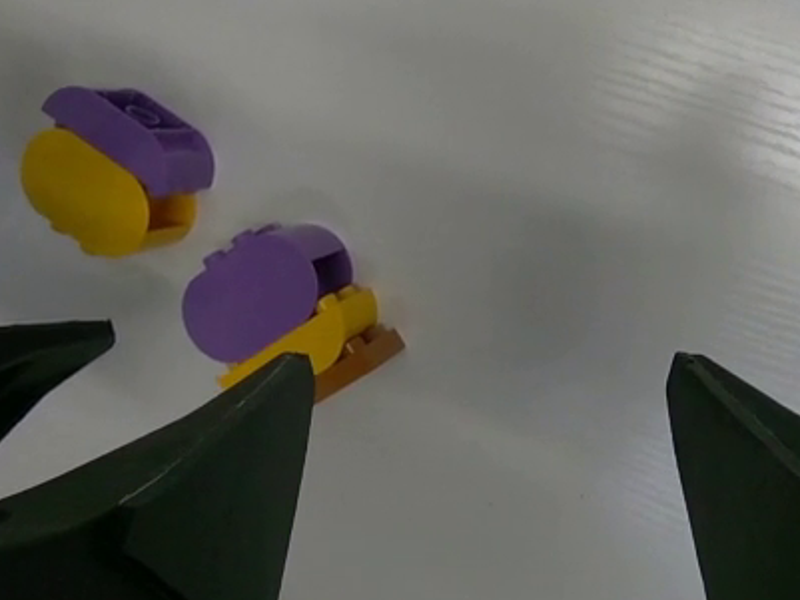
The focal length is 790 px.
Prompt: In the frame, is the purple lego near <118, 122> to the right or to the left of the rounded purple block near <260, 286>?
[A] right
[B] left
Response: [B]

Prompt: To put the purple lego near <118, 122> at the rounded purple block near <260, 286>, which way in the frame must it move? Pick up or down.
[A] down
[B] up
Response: [A]

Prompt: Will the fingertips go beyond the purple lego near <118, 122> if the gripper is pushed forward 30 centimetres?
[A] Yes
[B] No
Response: [A]

